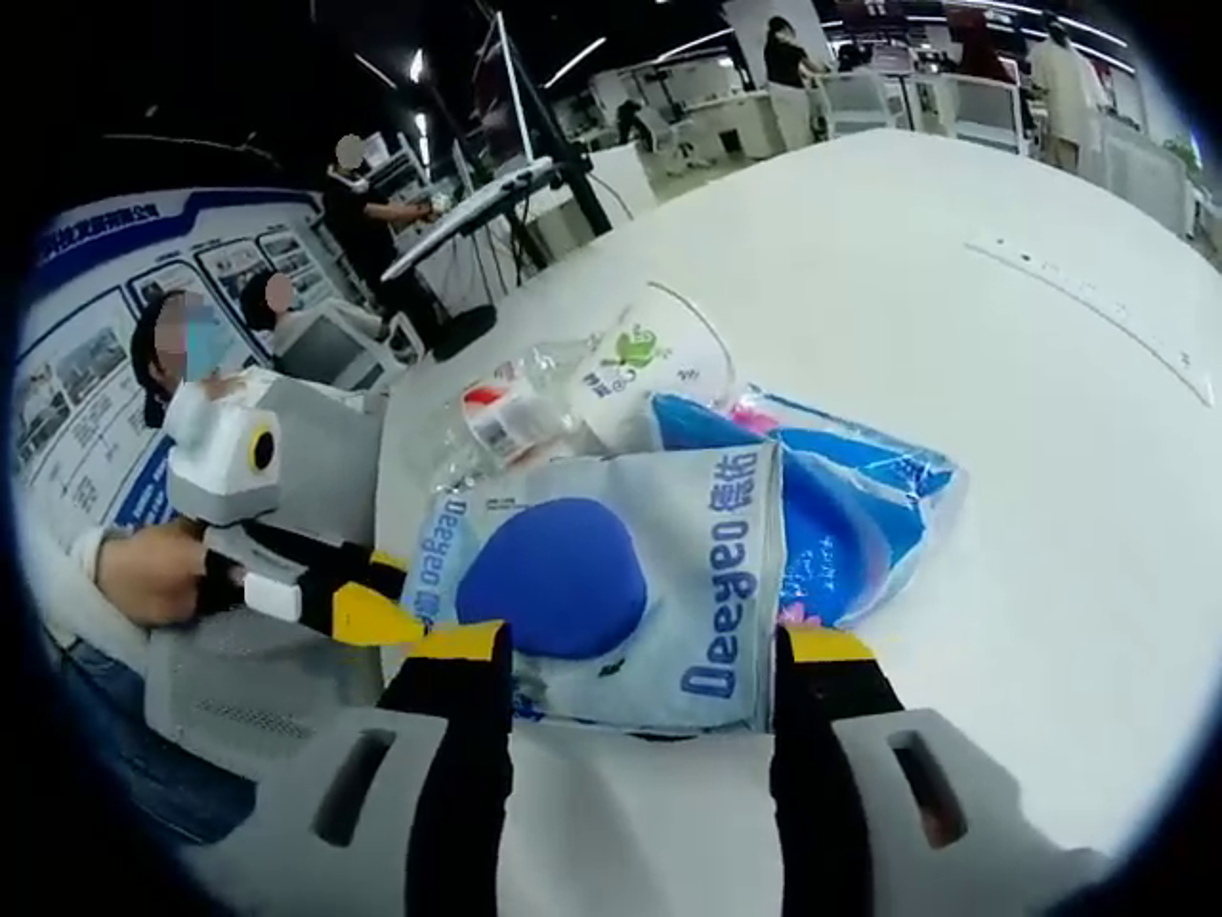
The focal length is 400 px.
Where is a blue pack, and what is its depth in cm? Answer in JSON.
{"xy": [867, 495], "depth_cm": 12.0}
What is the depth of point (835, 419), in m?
0.191
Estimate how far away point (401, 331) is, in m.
1.643
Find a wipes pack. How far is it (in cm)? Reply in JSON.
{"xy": [631, 568], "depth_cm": 14.0}
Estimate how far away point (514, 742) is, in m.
0.144
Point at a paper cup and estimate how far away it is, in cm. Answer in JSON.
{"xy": [663, 348], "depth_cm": 19.5}
